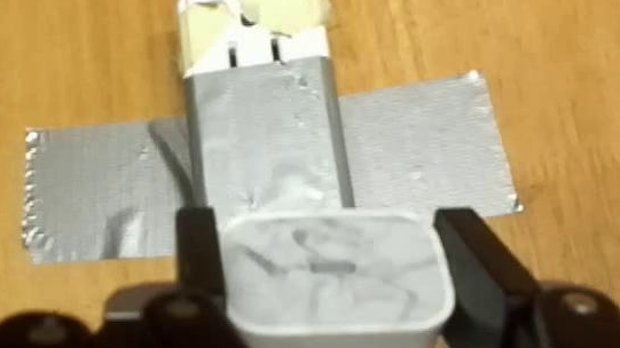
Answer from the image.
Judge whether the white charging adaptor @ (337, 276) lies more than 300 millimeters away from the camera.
no
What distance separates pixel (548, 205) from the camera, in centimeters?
Roughly 26.5 centimeters from the viewpoint.
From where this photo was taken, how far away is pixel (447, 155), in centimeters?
About 27.2 centimeters.
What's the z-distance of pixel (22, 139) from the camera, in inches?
About 11.1 inches from the camera.
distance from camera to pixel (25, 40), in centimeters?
29.7 centimeters.
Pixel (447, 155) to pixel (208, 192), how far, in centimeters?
7.9 centimeters or so.
